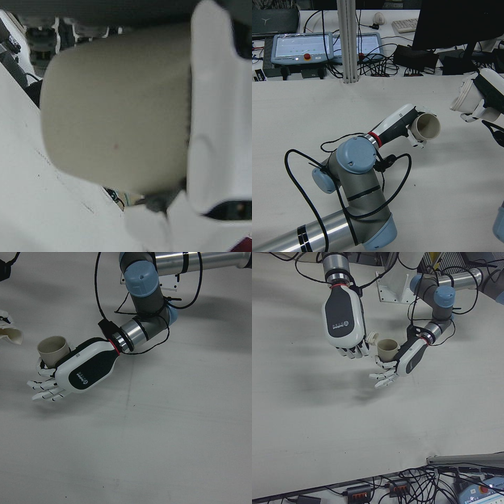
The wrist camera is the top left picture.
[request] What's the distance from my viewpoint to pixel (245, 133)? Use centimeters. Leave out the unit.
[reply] 7.9
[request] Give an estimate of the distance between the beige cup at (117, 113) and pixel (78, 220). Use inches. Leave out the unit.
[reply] 22.9
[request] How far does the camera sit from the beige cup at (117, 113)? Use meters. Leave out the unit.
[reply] 0.106
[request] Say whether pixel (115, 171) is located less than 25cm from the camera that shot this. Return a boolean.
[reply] True
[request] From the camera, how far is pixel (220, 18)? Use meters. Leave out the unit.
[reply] 0.077
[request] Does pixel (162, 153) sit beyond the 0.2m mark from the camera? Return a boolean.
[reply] False
